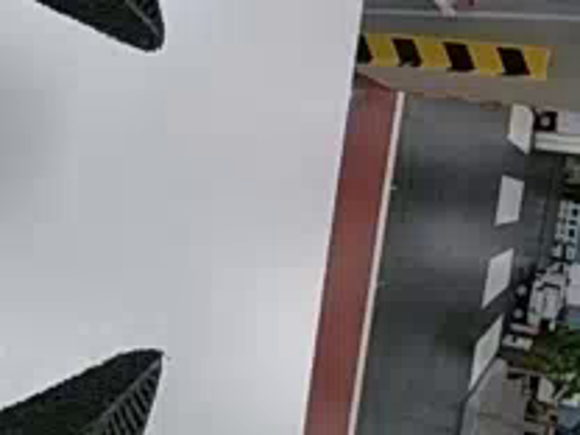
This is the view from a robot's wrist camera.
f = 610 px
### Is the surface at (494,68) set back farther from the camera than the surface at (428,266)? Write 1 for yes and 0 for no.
0

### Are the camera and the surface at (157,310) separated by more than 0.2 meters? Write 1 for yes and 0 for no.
1

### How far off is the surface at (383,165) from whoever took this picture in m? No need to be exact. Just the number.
3.0

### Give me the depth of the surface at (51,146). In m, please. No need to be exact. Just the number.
0.3

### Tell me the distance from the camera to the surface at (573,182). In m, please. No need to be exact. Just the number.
11.8

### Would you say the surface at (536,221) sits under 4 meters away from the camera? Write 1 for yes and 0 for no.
0

